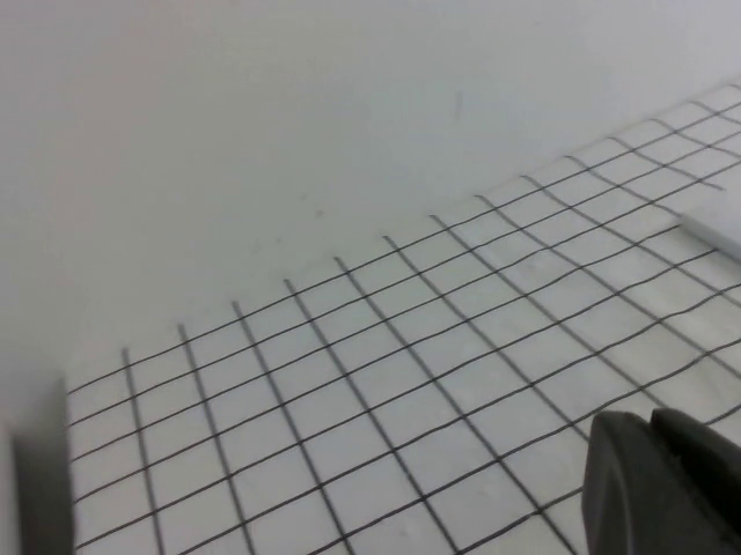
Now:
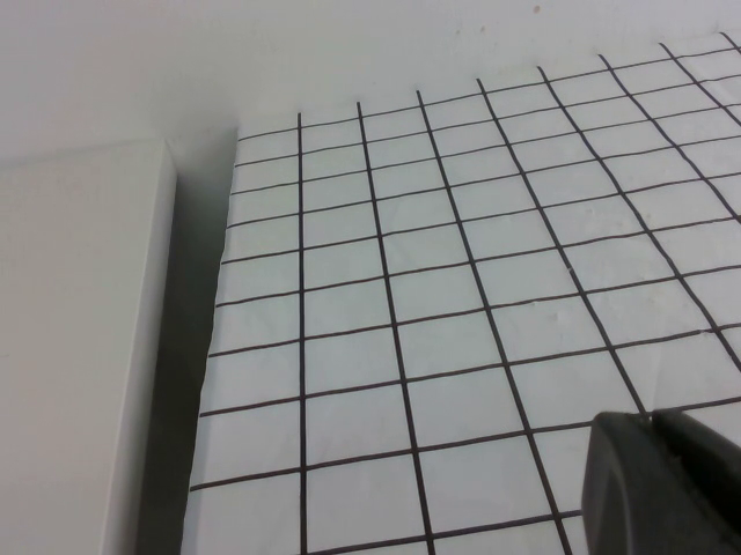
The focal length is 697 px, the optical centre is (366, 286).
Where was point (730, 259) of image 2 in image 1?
[531, 428]
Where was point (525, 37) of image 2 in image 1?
[318, 237]
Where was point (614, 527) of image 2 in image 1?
on the gripper
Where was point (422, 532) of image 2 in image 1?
out of view
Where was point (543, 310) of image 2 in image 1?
[392, 523]
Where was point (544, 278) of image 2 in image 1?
[386, 486]
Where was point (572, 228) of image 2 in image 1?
[399, 425]
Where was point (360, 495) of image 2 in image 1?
out of view
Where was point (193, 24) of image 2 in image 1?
out of view
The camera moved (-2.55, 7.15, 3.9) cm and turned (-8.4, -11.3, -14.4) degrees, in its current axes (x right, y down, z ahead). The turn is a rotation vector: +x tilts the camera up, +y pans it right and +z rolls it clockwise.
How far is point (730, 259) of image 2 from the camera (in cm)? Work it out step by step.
In image 1: (531, 428)
Lens distortion: small
Without the rotation = (531, 428) rotated by (8.4, 11.3, 14.4) degrees = (648, 386)
Parallax in y = 386 - 259 = 127 px
Pixels from centre = 386 - 286 = 100 px
Depth = (focal length · move down - pixels from centre · move ahead) / parallax = (697 · 7.15 - 100 · 3.9) / 127 = (4983.55 - 390) / 127 = 4593.55 / 127 = 36.2 cm
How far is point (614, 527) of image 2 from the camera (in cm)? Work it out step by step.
In image 1: it moves with the camera, so can't triangulate
Depth by eye ≈ 9.6 cm
